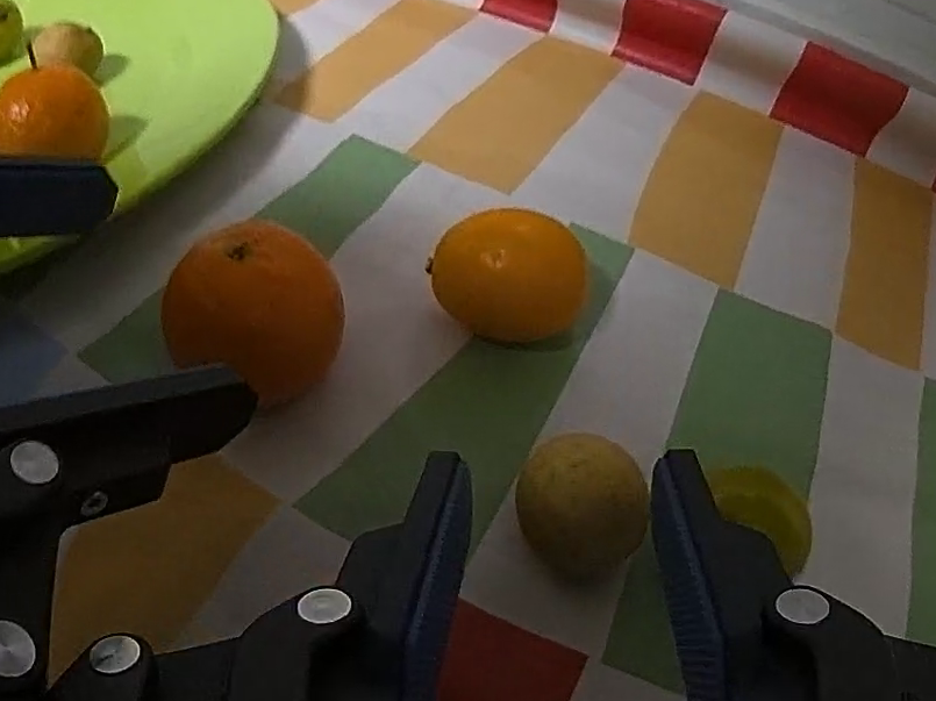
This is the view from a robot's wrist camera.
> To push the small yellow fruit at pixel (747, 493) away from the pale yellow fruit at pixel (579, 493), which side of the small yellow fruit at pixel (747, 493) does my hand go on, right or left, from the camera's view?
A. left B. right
A
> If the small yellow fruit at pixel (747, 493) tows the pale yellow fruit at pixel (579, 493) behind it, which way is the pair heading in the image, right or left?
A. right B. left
A
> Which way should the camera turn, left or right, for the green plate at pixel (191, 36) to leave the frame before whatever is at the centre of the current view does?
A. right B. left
A
